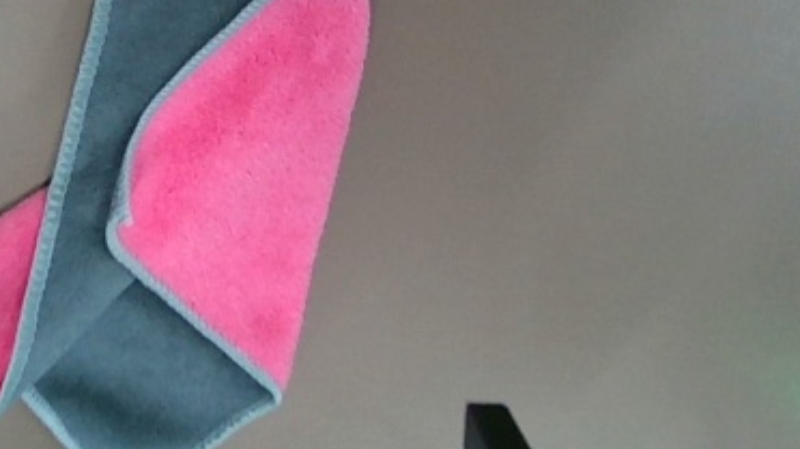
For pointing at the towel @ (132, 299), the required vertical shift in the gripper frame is down.
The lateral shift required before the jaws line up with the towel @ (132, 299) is 4.9 cm left.
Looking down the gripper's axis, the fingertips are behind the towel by 17.6 cm.
